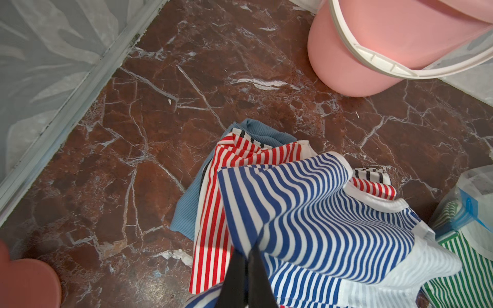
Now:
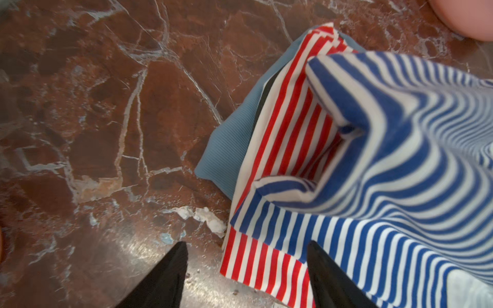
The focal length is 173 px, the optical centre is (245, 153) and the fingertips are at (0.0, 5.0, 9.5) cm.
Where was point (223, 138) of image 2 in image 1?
[184, 204]
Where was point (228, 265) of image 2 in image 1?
[193, 287]
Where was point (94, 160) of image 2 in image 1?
[110, 231]
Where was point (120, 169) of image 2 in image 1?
[125, 234]
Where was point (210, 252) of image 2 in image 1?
[185, 278]
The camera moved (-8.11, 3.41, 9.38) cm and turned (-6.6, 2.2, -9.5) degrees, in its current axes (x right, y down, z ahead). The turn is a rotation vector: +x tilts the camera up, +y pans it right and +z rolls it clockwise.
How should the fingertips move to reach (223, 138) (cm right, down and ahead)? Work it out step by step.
Same point in image 1: (184, 204)
Lens distortion: small
Corrected for the turn = (184, 204) rotated by (6.6, -2.2, 9.5) degrees = (172, 173)
Shift in x = 172 - 223 = -51 px
Pixels from centre = 172 - 245 = -73 px
Depth = (focal length * move right - pixels from centre * move ahead) / shift = (173 * (-8.11) - (-73) * 9.38) / (-51) = (-1403.03 - (-684.74)) / (-51) = -718.29 / (-51) = 14.1 cm
Right of the camera = (x - centre x) * depth / focal length = (223 - 245) * 14.1 / 173 = -1.8 cm
Down from the camera = (y - centre y) * depth / focal length = (138 - 153) * 14.1 / 173 = -1.2 cm
From the fingertips = (right, down, depth) - fingertips = (-1.8, -1.2, 14.1) - (0.0, 5.0, 9.5) = (-1.8, -6.2, 4.6) cm
Between the fingers? no
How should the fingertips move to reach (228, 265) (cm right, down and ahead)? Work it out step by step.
Same point in image 1: (193, 287)
Lens distortion: small
Corrected for the turn = (193, 287) rotated by (6.6, -2.2, 9.5) degrees = (171, 249)
Shift in x = 171 - 228 = -57 px
Pixels from centre = 171 - 245 = -74 px
Depth = (focal length * move right - pixels from centre * move ahead) / shift = (173 * (-8.11) - (-74) * 9.38) / (-57) = (-1403.03 - (-694.12)) / (-57) = -708.91 / (-57) = 12.4 cm
Right of the camera ≈ -1.2 cm
Down from the camera ≈ 7.5 cm
From the fingertips = (right, down, depth) - fingertips = (-1.2, 7.5, 12.4) - (0.0, 5.0, 9.5) = (-1.2, 2.5, 2.9) cm
Between the fingers? no
